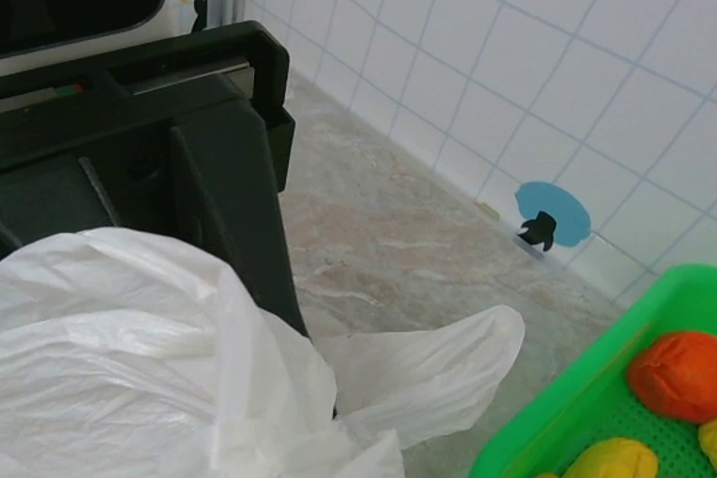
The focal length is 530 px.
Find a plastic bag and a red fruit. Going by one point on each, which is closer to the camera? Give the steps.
Plastic bag: pixel (111, 442), depth ~ 9.6 cm
Red fruit: pixel (680, 376), depth ~ 40.2 cm
Compare the depths: 9.6 < 40.2
Closer: plastic bag
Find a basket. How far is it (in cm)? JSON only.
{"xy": [593, 386], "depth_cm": 36.3}
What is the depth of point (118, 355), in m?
0.094
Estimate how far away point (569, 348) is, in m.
0.483
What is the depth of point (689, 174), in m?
0.462
